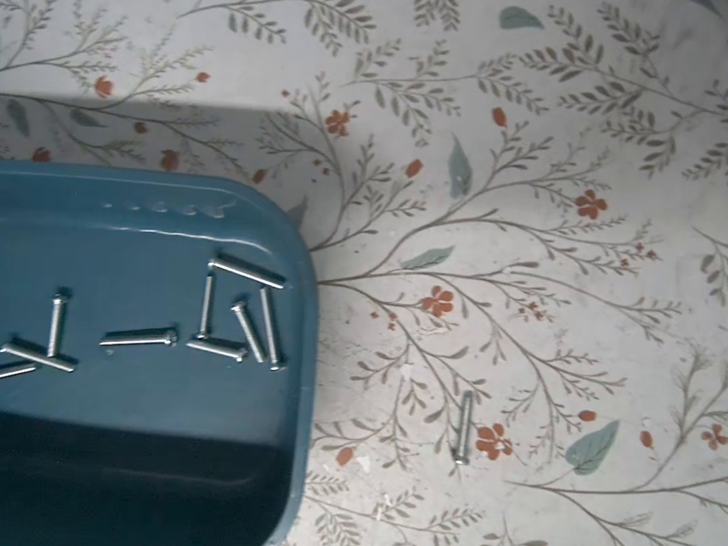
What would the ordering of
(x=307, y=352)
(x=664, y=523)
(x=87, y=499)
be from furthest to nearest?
(x=664, y=523)
(x=87, y=499)
(x=307, y=352)

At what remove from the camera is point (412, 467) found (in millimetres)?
261

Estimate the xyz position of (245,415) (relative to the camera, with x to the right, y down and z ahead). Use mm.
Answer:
(-68, 75, 257)

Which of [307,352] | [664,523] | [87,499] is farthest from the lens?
[664,523]

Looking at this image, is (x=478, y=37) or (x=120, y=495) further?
(x=478, y=37)

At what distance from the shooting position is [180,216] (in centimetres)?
25.3

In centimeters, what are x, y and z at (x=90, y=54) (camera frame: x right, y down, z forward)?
(-16.2, -11.9, 26.9)

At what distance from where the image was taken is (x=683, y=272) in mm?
272

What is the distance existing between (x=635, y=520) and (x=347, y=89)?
0.266 meters

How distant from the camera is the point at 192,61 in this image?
0.271 m

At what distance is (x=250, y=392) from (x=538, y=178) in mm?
191

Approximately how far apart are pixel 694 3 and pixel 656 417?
0.664ft

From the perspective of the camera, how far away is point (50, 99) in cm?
26.7

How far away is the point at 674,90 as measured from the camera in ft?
0.911

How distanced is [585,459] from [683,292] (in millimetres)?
96

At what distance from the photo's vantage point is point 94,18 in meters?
0.270

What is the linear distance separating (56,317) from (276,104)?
17.0cm

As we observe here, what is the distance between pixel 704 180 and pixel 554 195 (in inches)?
2.96

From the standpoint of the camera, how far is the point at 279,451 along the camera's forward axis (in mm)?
256

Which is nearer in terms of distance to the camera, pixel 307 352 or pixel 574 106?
pixel 307 352

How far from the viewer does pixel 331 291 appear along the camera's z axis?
0.870ft

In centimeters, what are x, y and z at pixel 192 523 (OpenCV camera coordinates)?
(-9.1, 12.2, 23.1)
